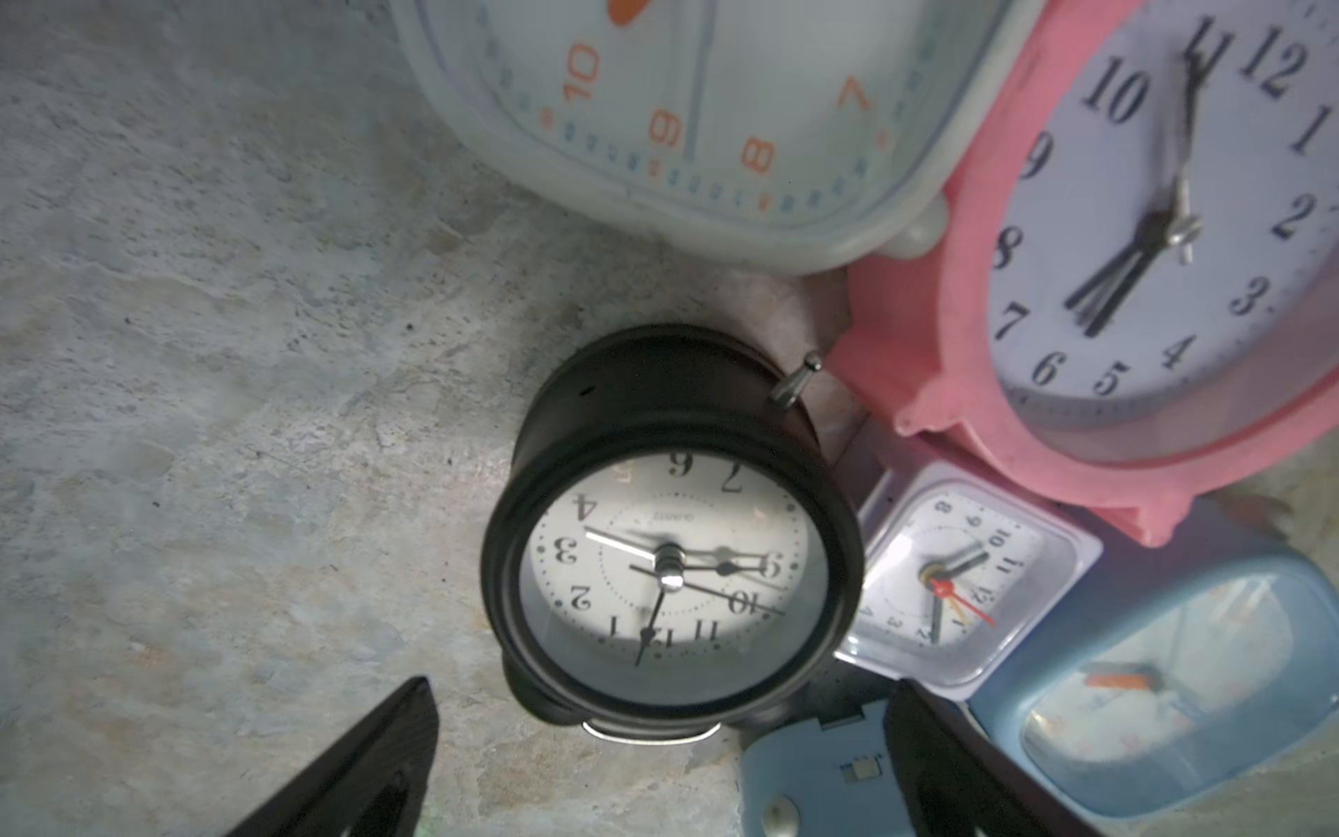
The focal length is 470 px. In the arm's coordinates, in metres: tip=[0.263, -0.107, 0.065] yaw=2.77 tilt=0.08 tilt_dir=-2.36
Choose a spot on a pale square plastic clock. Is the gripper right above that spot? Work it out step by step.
Pale square plastic clock: pixel (688, 86)
Spot straight below the gripper: (658, 611)
Error right in the image ~ 0.006 m
Error up in the image ~ 0.103 m
Image right, in the arm's axes = (cos(yaw), sin(yaw)) = (cos(2.77), sin(2.77)) = (-0.932, 0.363)
Image up, in the arm's axes = (-sin(yaw), cos(yaw)) = (-0.363, -0.932)
Move = error right * image right + error up * image up = 0.006 * (-0.932, 0.363) + 0.103 * (-0.363, -0.932) = (-0.043, -0.094) m
Target = tip + move = (0.263, -0.107) + (-0.043, -0.094) = (0.220, -0.201) m
Distance to move = sqrt((-0.043)**2 + (-0.094)**2) = 0.103 m
Lined up (within 0.02 m)? 0.103 >= 0.02, so no
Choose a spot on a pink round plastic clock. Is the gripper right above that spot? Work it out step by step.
Pink round plastic clock: pixel (1158, 238)
Spot straight below the gripper: (658, 611)
Error right in the image ~ 0.105 m
Error up in the image ~ 0.080 m
Image right, in the arm's axes = (cos(yaw), sin(yaw)) = (cos(2.77), sin(2.77)) = (-0.932, 0.363)
Image up, in the arm's axes = (-sin(yaw), cos(yaw)) = (-0.363, -0.932)
Move = error right * image right + error up * image up = 0.105 * (-0.932, 0.363) + 0.080 * (-0.363, -0.932) = (-0.127, -0.036) m
Target = tip + move = (0.263, -0.107) + (-0.127, -0.036) = (0.136, -0.143) m
Distance to move = sqrt((-0.127)**2 + (-0.036)**2) = 0.132 m
Lined up (within 0.02 m)? 0.132 >= 0.02, so no
